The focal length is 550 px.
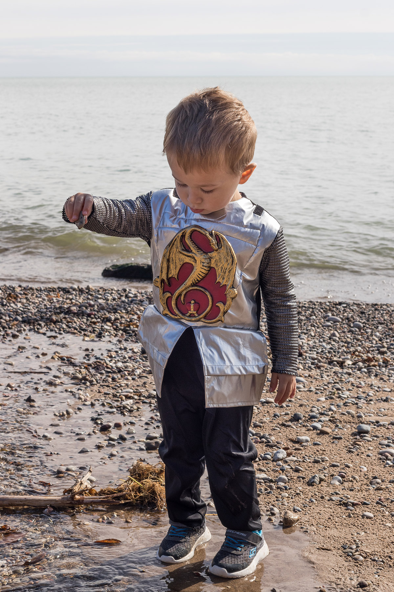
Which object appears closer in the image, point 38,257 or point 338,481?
point 338,481

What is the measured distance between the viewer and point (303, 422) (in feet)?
14.4

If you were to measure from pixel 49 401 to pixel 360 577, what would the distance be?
2779 millimetres

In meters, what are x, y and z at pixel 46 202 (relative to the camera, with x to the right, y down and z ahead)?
(-4.86, -3.01, 17.62)

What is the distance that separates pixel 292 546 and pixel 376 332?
4.72m

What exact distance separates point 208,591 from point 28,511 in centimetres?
112

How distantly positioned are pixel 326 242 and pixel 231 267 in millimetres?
11616

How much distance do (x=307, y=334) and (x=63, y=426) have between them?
12.3 ft

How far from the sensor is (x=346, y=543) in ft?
9.50

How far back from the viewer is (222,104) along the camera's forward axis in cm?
229

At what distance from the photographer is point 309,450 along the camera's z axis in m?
3.94

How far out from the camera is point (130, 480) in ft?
10.7

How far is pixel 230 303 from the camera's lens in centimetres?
247

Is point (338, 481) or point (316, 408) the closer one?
point (338, 481)

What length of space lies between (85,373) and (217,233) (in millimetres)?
3049

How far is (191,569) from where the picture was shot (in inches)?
106

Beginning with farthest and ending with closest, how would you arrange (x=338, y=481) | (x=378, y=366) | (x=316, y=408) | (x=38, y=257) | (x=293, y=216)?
1. (x=293, y=216)
2. (x=38, y=257)
3. (x=378, y=366)
4. (x=316, y=408)
5. (x=338, y=481)

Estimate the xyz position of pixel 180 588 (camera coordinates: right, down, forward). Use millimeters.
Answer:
(-79, 1358, 2541)

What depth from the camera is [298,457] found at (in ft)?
12.5

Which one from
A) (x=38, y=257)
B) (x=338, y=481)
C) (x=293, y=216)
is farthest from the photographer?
(x=293, y=216)

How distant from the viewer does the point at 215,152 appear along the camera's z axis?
221cm

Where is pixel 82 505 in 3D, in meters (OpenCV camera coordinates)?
(-0.65, 1.19, 3.12)
